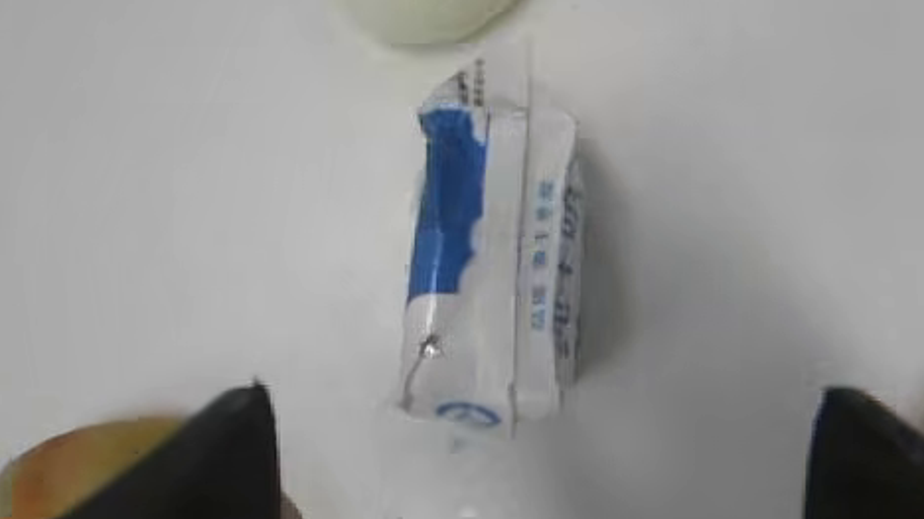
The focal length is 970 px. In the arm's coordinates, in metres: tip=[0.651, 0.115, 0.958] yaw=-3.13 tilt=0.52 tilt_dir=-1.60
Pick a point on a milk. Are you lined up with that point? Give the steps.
Milk: pixel (488, 263)
Spot straight below the gripper: (521, 414)
Gap right in the picture ≈ -0.007 m
Gap up in the picture ≈ 0.031 m
Picture right, in the arm's axes = (cos(yaw), sin(yaw)) = (cos(-3.13), sin(-3.13)) = (-1.000, -0.012)
Picture up, in the arm's axes = (-sin(yaw), cos(yaw)) = (0.012, -1.000)
Move = gap right × picture right + gap up × picture up = -0.007 × (-1.000, -0.012) + 0.031 × (0.012, -1.000) = (0.007, -0.031) m
Target = tip + move = (0.651, 0.115) + (0.007, -0.031) = (0.658, 0.084) m
Distance to move = √(0.007² + (-0.031)²) = 0.032 m
Lined up (within 0.02 m)? 0.032 ≥ 0.02, so no
